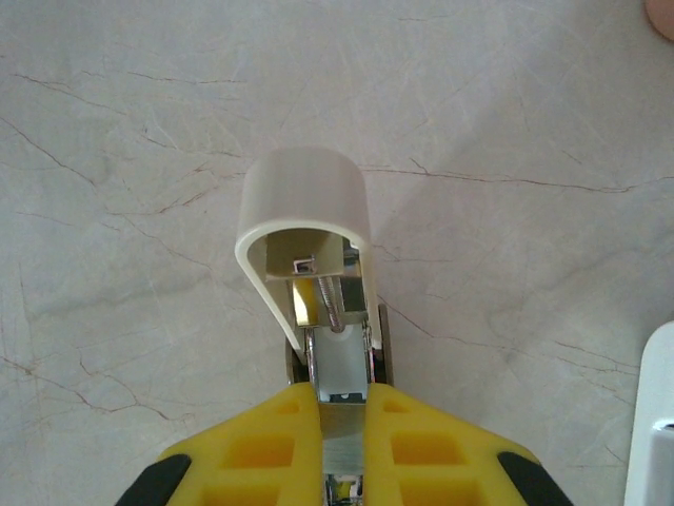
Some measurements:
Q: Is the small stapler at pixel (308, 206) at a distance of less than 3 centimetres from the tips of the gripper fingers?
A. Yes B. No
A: B.
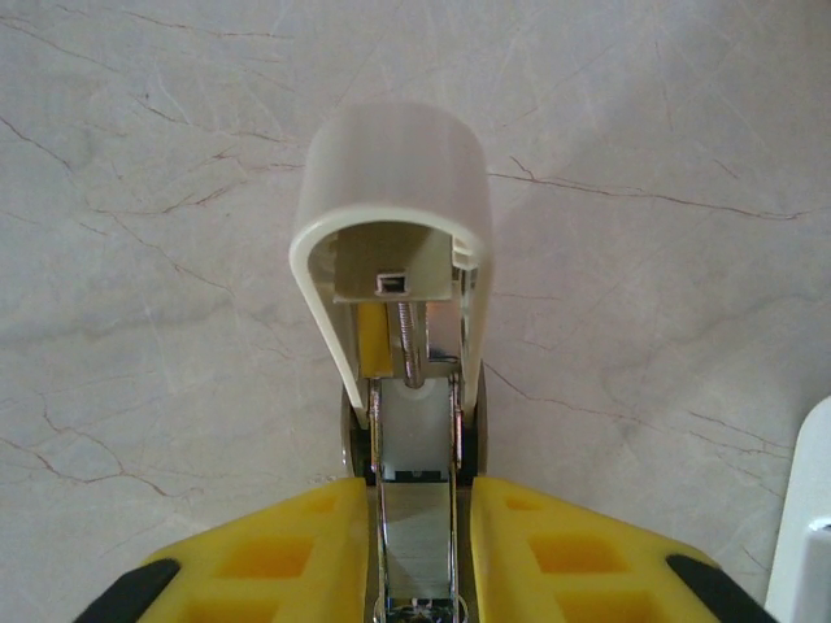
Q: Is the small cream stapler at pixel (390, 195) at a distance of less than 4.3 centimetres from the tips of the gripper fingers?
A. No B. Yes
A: A.
